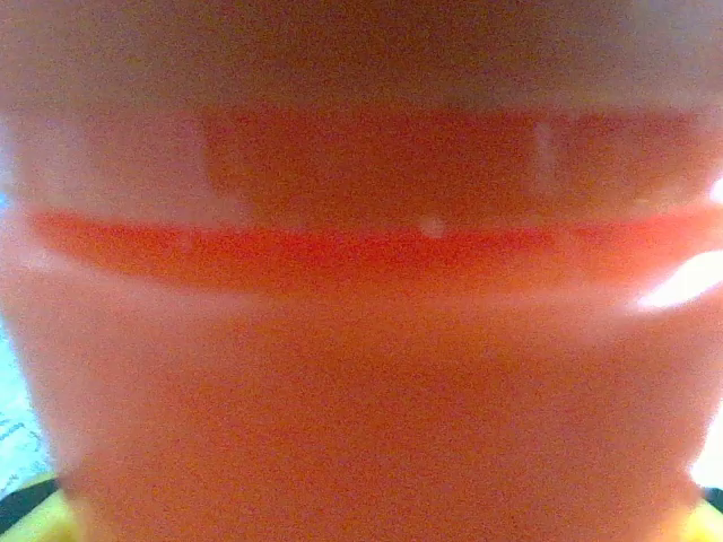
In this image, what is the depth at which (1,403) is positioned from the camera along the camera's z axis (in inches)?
14.62
